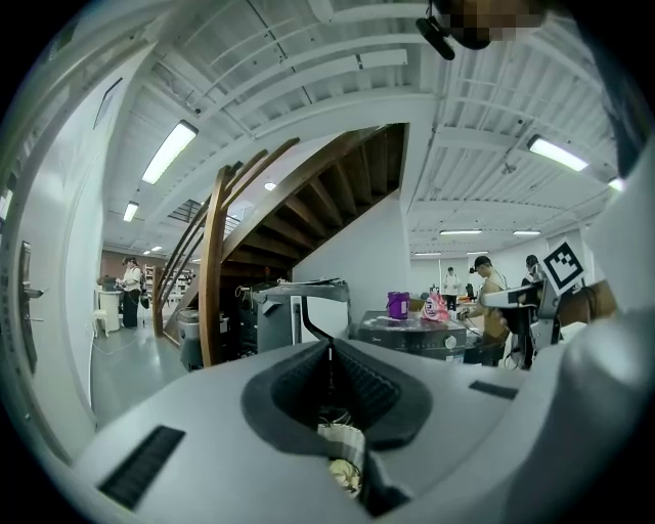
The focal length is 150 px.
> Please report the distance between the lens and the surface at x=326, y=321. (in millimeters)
Approximately 975 millimeters
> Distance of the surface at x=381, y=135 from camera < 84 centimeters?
No
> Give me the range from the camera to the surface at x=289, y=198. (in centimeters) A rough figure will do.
Approximately 119 centimeters
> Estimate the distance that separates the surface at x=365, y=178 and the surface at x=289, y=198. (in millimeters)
Approximately 909 millimeters
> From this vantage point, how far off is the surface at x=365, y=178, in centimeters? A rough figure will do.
Approximately 153 centimeters
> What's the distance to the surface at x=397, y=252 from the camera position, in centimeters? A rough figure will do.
Approximately 202 centimeters
